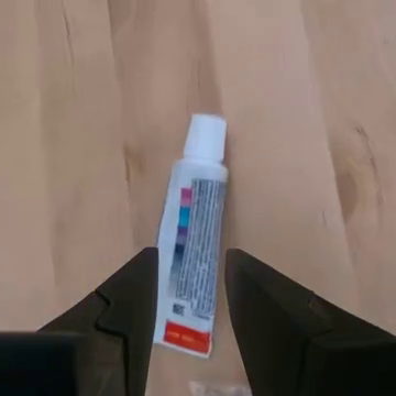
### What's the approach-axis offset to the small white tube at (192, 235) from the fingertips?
About 37 mm.

